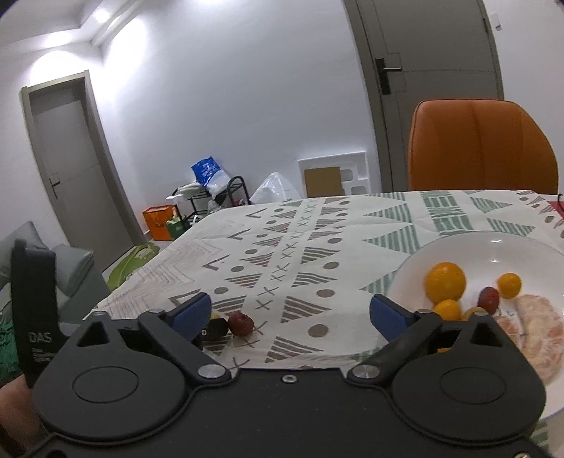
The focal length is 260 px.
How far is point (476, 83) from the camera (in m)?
1.071
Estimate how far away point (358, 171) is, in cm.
162.6
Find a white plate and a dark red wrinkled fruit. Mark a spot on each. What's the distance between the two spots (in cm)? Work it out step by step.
White plate: pixel (484, 255), depth: about 21.3 cm
Dark red wrinkled fruit: pixel (241, 325), depth: about 23.3 cm
Offset across the image: about 25.1 cm
Depth offset = 23.3 - 21.3 = 2.0 cm
Total distance = sqrt(offset across the image^2 + depth offset^2) = sqrt(25.1^2 + 2.0^2) = 25.2 cm
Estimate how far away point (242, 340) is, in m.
0.239
